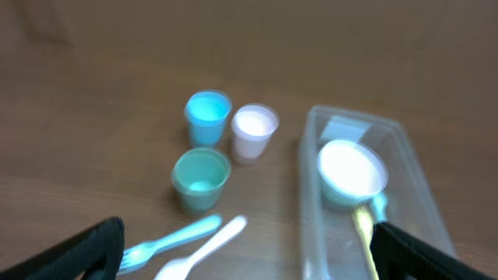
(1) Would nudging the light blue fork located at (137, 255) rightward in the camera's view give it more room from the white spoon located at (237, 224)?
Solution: No
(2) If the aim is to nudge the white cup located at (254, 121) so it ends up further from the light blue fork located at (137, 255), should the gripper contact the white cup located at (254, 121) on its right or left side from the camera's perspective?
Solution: Left
